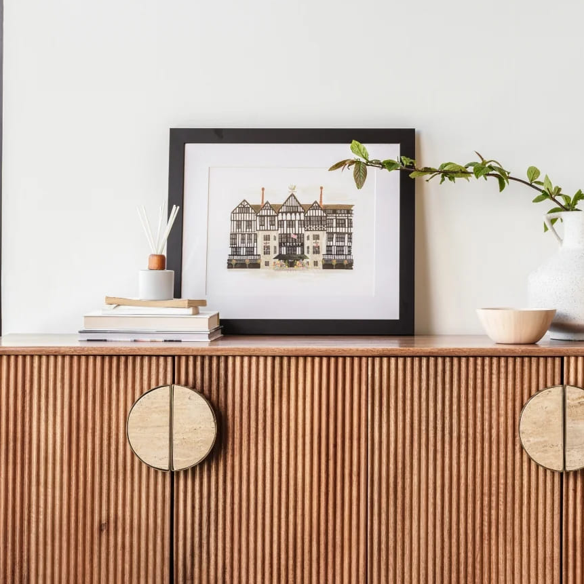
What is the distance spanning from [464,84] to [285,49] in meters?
0.48

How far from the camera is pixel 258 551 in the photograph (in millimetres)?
2055

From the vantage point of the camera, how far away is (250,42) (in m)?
2.46

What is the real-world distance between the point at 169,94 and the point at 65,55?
29 centimetres

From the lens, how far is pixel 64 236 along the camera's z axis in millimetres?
2495

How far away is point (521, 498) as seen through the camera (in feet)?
6.63

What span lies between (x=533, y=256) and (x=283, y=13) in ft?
3.01

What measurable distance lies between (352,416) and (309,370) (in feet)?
0.45

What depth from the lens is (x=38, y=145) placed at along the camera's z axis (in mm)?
2494

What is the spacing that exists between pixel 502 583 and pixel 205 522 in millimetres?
663

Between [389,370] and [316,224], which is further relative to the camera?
[316,224]

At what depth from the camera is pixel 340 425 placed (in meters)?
2.04

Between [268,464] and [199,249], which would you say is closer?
[268,464]

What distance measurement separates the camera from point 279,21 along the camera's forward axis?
2.45 metres

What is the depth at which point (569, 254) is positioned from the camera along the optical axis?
2238mm

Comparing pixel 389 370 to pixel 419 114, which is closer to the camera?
pixel 389 370

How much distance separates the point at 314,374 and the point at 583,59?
1.13m

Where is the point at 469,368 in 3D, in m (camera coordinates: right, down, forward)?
(0.39, 0.17, 2.02)

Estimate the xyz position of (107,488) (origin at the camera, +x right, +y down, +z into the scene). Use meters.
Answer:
(-0.40, 0.43, 2.06)

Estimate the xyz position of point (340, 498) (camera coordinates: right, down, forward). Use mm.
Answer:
(106, 451, 2045)

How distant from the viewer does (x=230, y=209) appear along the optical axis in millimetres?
2441
